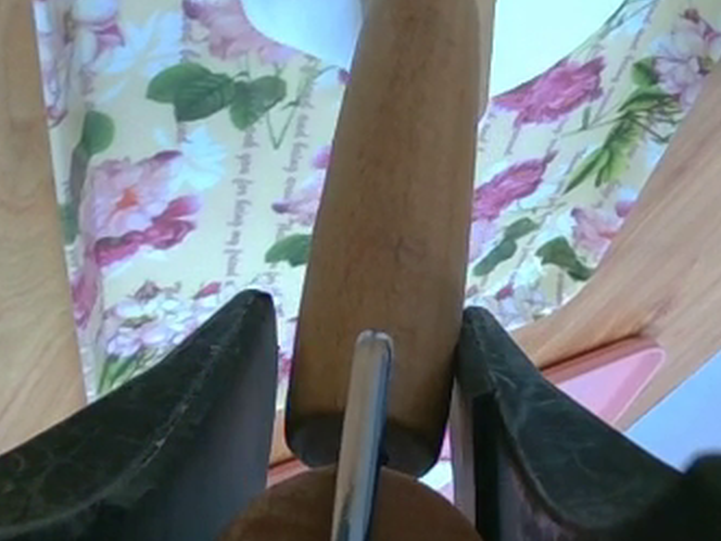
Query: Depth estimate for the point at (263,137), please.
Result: Roughly 25.8 cm.
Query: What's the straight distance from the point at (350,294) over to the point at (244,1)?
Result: Roughly 10.9 cm.
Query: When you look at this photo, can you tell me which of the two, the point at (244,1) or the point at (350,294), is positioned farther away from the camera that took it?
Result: The point at (244,1).
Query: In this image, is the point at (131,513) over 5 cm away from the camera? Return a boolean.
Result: True
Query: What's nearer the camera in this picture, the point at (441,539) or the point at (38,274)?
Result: The point at (441,539).
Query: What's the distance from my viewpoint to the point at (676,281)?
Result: Roughly 50.9 cm.
